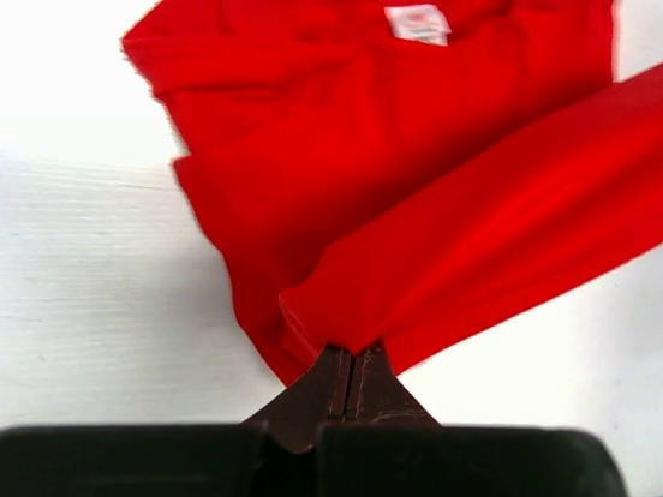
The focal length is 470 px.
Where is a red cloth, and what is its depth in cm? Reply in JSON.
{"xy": [607, 177], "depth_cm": 17.9}
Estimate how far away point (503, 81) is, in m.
0.267
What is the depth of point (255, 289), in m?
0.253
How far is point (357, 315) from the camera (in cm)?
14.9
